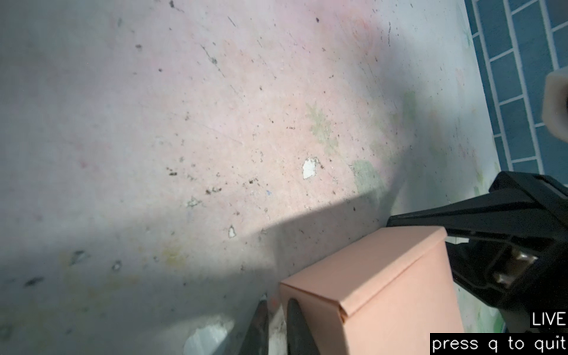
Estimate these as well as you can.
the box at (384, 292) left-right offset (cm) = right 5
